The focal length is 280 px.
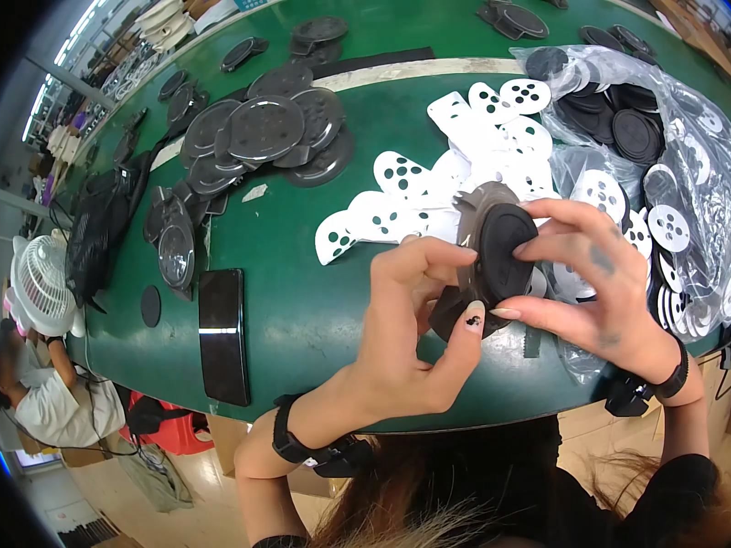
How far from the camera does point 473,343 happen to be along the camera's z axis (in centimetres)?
13.1

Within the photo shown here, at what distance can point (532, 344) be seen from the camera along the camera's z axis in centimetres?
22.1

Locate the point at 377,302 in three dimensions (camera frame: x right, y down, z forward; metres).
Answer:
(0.005, 0.013, 0.127)

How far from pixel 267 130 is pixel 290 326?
0.683 feet

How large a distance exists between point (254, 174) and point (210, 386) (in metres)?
0.262

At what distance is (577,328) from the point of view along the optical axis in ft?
0.423

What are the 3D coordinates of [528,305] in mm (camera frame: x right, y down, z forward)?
(90, 17, 136)

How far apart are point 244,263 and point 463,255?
0.258 metres

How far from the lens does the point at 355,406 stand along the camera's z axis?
168mm

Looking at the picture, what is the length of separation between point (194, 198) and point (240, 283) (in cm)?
13.3

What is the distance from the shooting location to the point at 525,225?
156 mm

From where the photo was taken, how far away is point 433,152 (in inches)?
10.57

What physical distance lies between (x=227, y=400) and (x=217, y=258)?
168 mm

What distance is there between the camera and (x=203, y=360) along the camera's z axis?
289 millimetres

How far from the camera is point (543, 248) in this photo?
0.412ft

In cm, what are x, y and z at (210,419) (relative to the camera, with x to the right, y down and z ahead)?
(-52.7, 47.2, 73.6)

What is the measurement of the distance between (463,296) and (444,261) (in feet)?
0.109

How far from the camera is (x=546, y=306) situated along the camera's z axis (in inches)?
5.24
